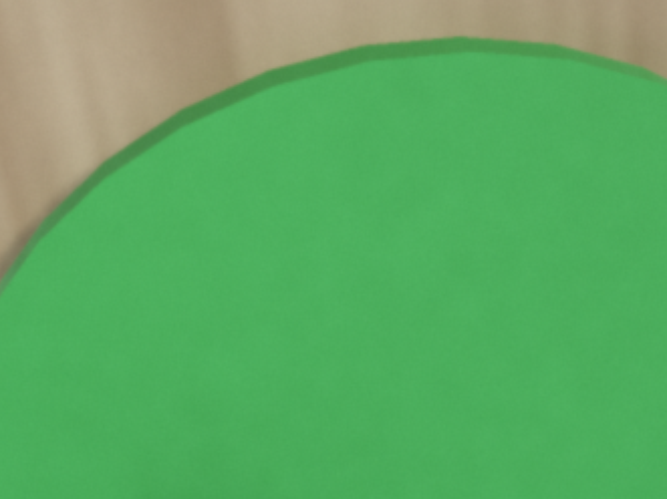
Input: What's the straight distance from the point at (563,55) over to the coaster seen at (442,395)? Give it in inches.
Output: 1.2 inches
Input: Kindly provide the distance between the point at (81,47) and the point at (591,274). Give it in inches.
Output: 1.8 inches
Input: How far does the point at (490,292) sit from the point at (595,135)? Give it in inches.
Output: 0.6 inches
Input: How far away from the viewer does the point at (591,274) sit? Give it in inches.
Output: 4.1 inches
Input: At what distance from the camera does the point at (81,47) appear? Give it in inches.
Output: 3.6 inches
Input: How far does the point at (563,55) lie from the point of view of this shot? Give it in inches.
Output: 3.7 inches
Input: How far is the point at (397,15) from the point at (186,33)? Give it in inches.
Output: 0.7 inches
